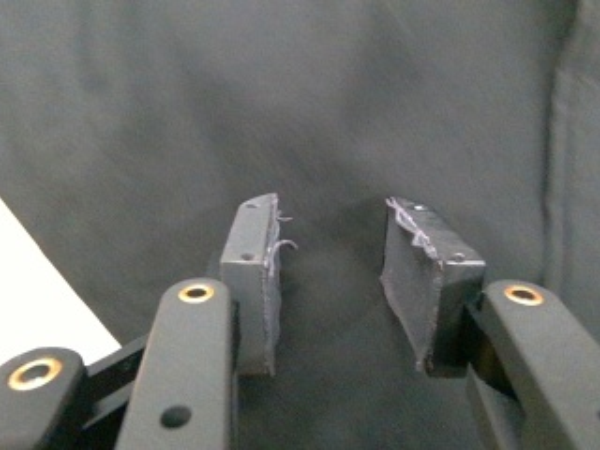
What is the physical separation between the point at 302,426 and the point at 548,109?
0.149 meters

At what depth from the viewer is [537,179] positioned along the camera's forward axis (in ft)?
0.513

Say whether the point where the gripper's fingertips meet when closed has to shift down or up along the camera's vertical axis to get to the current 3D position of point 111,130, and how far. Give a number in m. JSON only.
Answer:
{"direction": "up", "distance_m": 0.036}

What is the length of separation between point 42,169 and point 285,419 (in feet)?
0.395

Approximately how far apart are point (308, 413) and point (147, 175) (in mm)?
97

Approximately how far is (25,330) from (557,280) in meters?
0.182

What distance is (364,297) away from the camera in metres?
0.134

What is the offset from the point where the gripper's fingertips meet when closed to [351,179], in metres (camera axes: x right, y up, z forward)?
(0.010, 0.018, 0.031)

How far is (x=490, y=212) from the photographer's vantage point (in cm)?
15.1

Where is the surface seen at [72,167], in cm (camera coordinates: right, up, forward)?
(-8.1, 2.0, 14.3)

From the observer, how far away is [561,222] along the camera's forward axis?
0.152 metres

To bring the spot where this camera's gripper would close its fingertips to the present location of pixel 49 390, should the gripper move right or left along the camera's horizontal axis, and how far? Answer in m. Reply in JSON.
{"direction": "left", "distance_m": 0.041}

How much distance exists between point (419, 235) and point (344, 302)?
5.1 cm

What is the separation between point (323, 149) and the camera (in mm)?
145

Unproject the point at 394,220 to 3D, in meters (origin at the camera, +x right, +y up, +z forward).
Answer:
(0.024, 0.001, 0.106)

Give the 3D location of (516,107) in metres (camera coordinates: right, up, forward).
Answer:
(0.085, 0.046, 0.160)

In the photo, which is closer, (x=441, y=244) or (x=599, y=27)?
(x=441, y=244)

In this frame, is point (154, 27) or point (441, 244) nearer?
point (441, 244)

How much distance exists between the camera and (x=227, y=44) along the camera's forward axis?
0.501ft

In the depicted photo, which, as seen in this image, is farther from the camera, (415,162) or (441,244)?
(415,162)

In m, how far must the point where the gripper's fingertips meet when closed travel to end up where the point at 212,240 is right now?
0.045

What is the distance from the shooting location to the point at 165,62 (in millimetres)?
150

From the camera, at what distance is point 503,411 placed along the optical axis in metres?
0.065

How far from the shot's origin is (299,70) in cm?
15.4

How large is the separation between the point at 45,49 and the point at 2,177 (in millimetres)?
50
